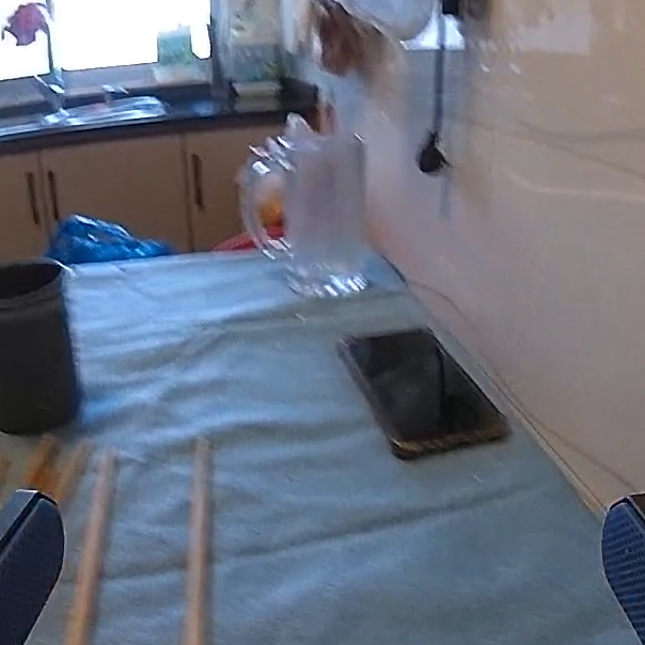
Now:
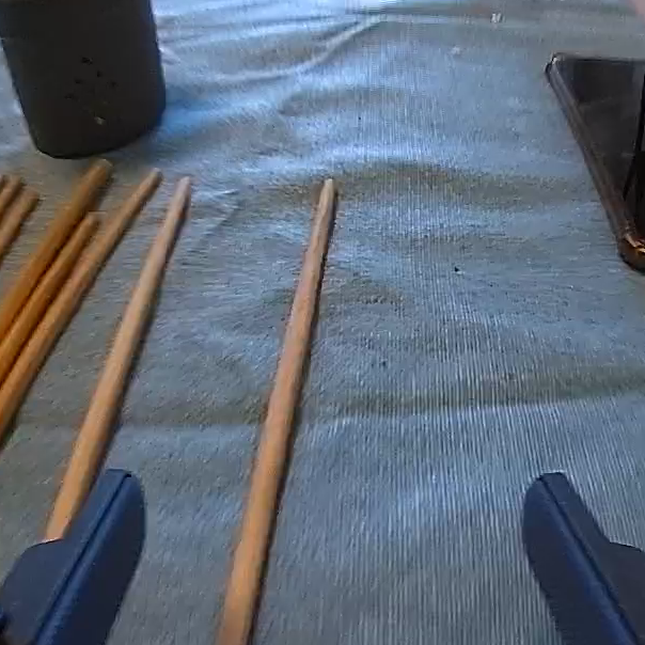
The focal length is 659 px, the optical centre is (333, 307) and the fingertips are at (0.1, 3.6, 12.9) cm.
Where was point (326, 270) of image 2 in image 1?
[211, 487]
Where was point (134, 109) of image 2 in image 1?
[64, 402]
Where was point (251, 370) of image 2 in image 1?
[175, 542]
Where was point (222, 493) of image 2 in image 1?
[172, 603]
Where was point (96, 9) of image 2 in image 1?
[42, 332]
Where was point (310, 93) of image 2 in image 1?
[181, 386]
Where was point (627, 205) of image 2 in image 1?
[396, 423]
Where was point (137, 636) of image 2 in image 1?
out of view
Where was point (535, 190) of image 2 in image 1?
[336, 427]
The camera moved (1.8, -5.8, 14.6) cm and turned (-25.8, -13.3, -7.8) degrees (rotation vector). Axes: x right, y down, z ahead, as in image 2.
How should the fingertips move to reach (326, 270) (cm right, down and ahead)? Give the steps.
In image 1: (211, 487)
Lens distortion: too large to triangulate
Estimated depth ~ 23.8 cm
Right of the camera = (x - centre x) * depth / focal length = (326 - 333) * 23.8 / 659 = -0.3 cm
Down from the camera = (y - centre y) * depth / focal length = (270 - 307) * 23.8 / 659 = -1.3 cm
From the fingertips = (right, down, depth) - fingertips = (-0.3, -1.3, 23.8) - (0.1, 3.6, 12.9) = (-0.4, -4.9, 10.9) cm
Is that point where the fingertips would close? no
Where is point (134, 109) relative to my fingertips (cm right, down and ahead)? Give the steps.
In image 1: (64, 402)
Lens distortion: too large to triangulate
Estimated depth ~ 29.1 cm
Right of the camera ~ -9.4 cm
Down from the camera ~ -9.4 cm
From the fingertips = (right, down, depth) - fingertips = (-9.4, -9.4, 29.1) - (0.1, 3.6, 12.9) = (-9.5, -13.0, 16.2) cm
Is that point where the fingertips would close? no
